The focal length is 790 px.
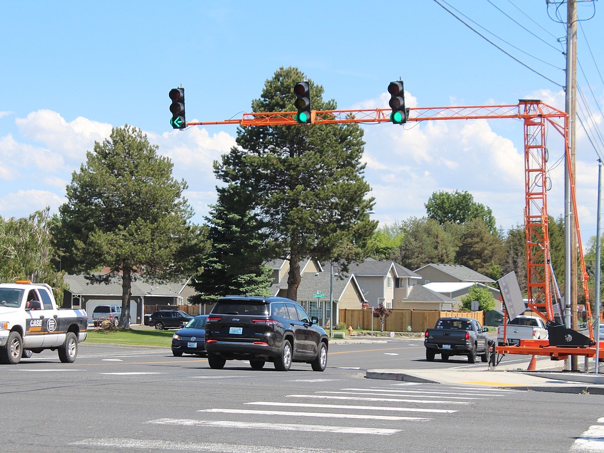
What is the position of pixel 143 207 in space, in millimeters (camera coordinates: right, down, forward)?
(-11096, -1365, 55508)

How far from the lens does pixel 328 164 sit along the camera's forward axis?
5104cm

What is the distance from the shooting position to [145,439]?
324 inches

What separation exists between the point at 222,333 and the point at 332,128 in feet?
110

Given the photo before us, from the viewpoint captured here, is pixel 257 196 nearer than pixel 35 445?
No

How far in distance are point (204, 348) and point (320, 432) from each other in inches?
801

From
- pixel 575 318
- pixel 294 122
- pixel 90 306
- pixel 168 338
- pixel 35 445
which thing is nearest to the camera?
pixel 35 445

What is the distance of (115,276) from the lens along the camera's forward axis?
6008 centimetres

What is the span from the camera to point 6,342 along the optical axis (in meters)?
18.8

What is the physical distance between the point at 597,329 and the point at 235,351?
931 centimetres

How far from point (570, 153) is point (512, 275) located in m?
5.72

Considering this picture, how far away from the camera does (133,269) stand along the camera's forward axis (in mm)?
56836

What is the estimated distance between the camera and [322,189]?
51.0 metres

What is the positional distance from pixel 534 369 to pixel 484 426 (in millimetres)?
16385

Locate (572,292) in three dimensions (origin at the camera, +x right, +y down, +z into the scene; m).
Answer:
(8.83, 2.15, 26.04)

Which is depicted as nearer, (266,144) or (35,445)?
(35,445)

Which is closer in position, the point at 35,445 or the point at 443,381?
the point at 35,445

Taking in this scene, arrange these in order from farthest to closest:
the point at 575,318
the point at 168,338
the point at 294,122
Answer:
the point at 168,338
the point at 575,318
the point at 294,122

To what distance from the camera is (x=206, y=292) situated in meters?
58.0

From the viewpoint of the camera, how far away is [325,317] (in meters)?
76.1

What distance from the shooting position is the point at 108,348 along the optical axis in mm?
35546

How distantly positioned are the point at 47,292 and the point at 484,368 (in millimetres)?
14658

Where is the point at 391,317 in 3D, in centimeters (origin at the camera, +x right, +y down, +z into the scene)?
(843, 854, 7478)
